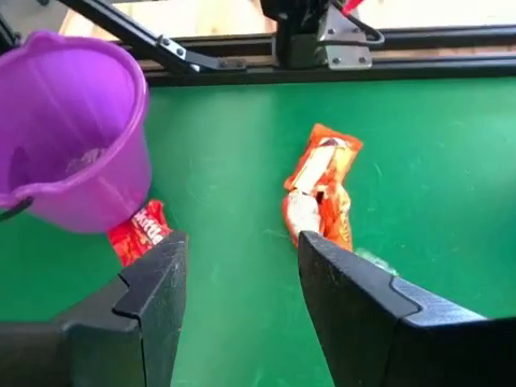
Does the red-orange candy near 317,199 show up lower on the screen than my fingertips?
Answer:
no
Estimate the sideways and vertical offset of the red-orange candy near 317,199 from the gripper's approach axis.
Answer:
right: 8.5 cm, then down: 7.0 cm
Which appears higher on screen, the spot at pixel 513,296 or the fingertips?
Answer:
the fingertips
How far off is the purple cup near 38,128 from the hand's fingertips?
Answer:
~31.7 cm
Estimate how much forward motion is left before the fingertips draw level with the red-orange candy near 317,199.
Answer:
~21.7 cm
